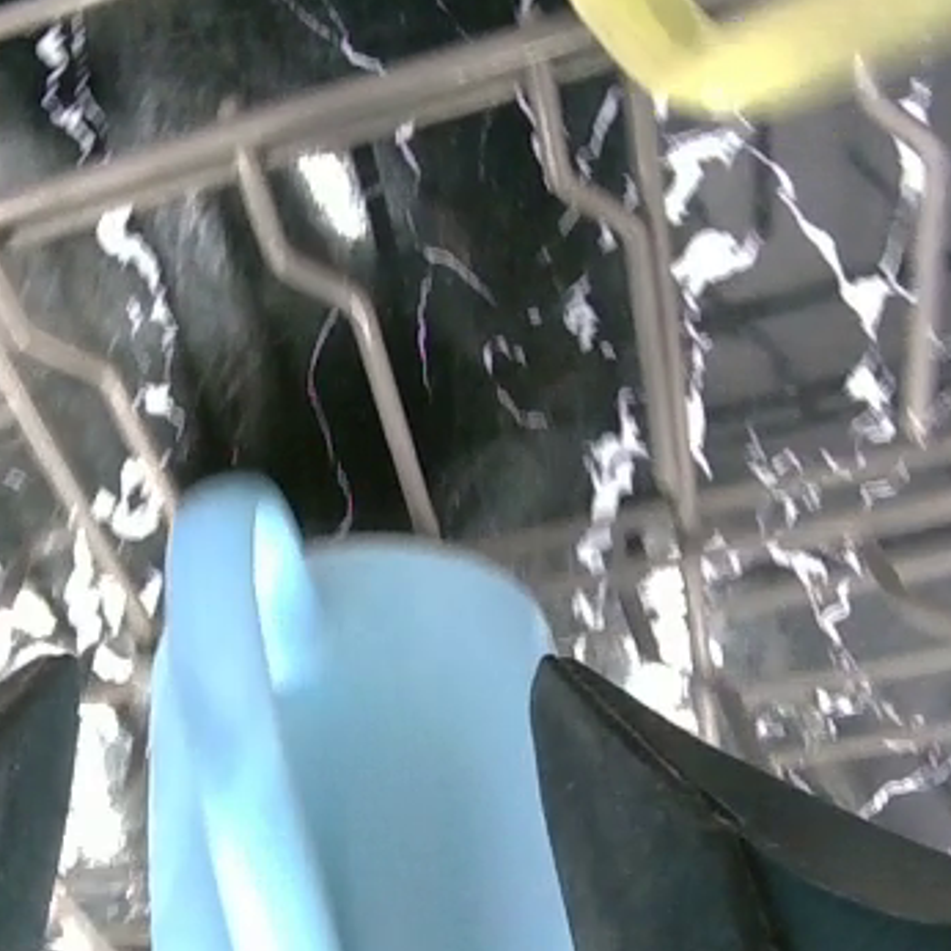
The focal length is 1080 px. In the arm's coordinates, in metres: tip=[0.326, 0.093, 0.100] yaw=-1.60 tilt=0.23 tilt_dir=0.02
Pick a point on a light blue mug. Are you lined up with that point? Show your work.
Light blue mug: pixel (361, 913)
Spot straight below the gripper: (303, 679)
Offset right in the picture ≈ 0.009 m
Offset up in the picture ≈ -0.025 m
Picture right, in the arm's axes = (cos(yaw), sin(yaw)) = (cos(-1.60), sin(-1.60)) = (-0.029, -1.000)
Picture up, in the arm's axes = (-sin(yaw), cos(yaw)) = (1.000, -0.029)
Move = offset right * picture right + offset up * picture up = 0.009 * (-0.029, -1.000) + (-0.025) * (1.000, -0.029) = (-0.025, -0.008) m
Goal = tip + move = (0.326, 0.093) + (-0.025, -0.008) = (0.301, 0.085) m
Length of the move = sqrt((-0.025)^2 + (-0.008)^2) = 0.026 m
Lined up (within 0.02 m)? 0.026 >= 0.02, so no
